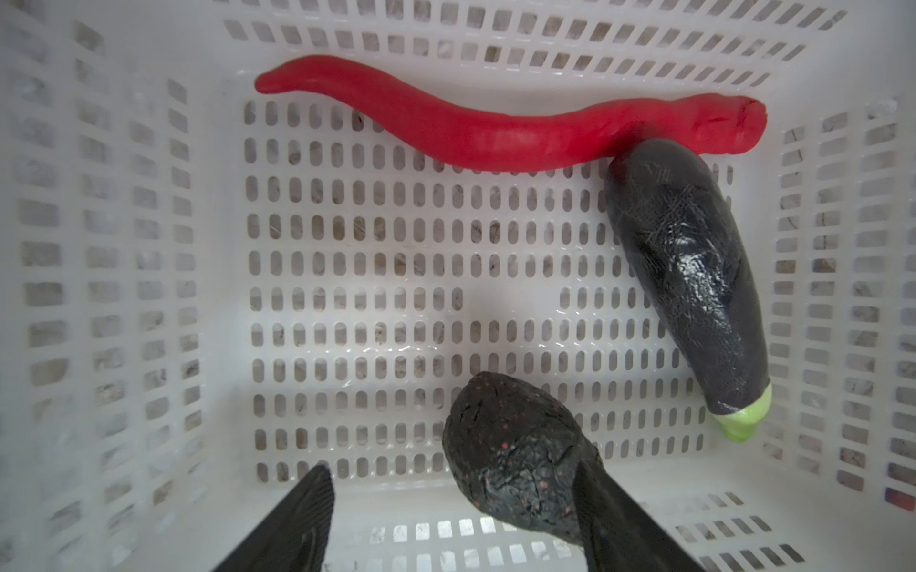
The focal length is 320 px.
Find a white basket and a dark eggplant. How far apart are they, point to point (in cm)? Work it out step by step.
White basket: at (189, 263), depth ≈ 12.3 cm
Dark eggplant: at (672, 221), depth ≈ 13.4 cm
Difference in the image plane ≈ 19.4 cm
Depth difference = 13.4 − 12.3 = 1.1 cm
Straight-line distance = √(difference in the image plane² + depth difference²) = √(19.4² + 1.1²) = 19.4 cm
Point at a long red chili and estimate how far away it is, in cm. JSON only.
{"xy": [713, 124], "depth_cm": 15.8}
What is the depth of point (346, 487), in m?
0.165
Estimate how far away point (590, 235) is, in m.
0.168
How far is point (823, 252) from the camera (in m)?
0.160
